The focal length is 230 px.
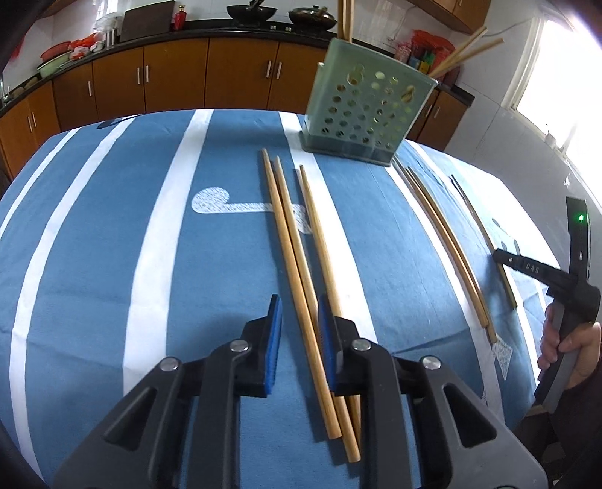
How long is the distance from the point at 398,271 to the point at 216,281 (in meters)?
0.14

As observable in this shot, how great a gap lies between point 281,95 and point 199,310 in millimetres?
1380

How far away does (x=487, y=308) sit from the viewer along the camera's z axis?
17.8 centimetres

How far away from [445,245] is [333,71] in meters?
0.22

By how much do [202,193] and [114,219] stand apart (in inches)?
3.25

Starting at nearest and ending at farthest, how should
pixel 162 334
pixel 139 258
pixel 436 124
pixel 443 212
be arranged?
pixel 162 334 → pixel 139 258 → pixel 443 212 → pixel 436 124

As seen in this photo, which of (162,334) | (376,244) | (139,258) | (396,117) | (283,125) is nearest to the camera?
(162,334)

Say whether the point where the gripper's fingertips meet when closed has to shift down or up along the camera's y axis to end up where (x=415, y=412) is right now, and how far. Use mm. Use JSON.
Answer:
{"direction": "down", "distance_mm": 19}

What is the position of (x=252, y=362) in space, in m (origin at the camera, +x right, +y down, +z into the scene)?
(-0.016, 0.040, 0.070)

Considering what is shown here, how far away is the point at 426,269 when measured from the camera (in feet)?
0.62

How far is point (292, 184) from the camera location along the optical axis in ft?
0.72

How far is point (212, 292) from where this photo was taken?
0.14 meters

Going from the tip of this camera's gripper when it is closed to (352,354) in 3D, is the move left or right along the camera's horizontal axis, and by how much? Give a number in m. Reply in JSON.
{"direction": "right", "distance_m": 0.018}

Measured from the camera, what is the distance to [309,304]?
0.465 ft

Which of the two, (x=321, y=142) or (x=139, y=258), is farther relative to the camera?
(x=321, y=142)

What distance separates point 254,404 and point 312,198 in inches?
6.59

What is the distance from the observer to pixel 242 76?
100.1 cm

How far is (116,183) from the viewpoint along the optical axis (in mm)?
169

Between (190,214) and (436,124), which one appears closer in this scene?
(190,214)

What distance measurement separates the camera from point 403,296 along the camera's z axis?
0.17 meters

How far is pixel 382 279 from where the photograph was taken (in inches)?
6.73

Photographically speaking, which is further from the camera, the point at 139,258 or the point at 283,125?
the point at 283,125

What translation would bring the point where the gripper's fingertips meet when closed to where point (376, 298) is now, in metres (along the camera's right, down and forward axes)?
(0.056, 0.004, 0.029)

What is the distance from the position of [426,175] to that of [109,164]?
43.8 centimetres

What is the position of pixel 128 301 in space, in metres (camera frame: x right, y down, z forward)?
(-0.109, 0.036, 0.114)

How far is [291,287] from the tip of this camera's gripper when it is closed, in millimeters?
21

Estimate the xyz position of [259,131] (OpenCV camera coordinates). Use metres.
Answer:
(-0.054, -0.149, 0.274)
